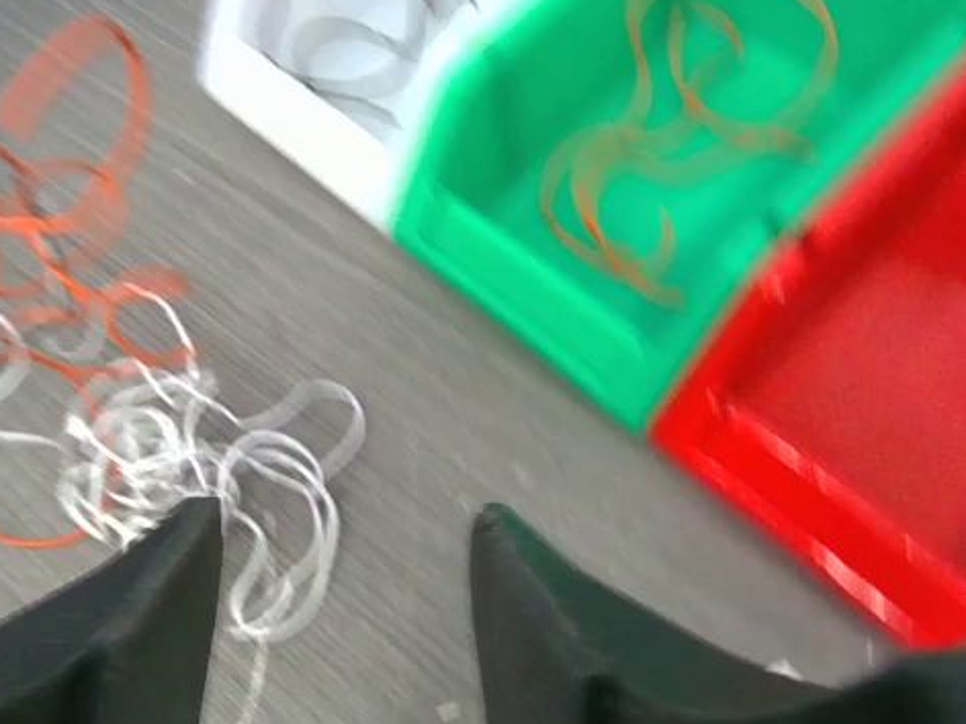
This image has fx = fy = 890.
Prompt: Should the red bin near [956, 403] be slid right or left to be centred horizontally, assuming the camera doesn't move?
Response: left

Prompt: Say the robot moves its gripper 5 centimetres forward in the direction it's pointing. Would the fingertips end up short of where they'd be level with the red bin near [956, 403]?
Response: Yep

